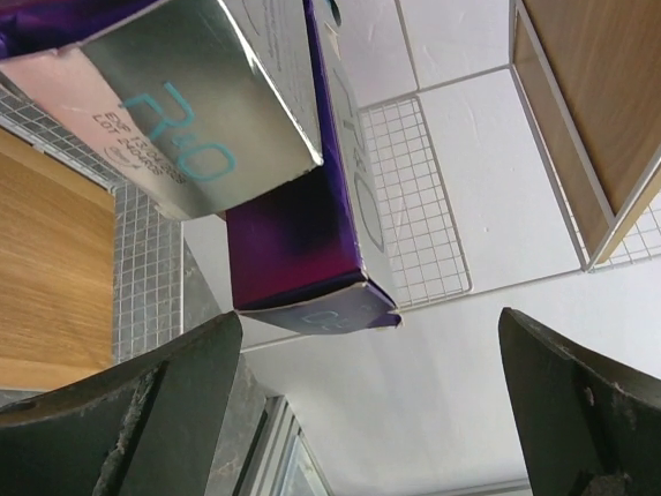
the box at (190, 94) lateral displacement = Left 1 inch.
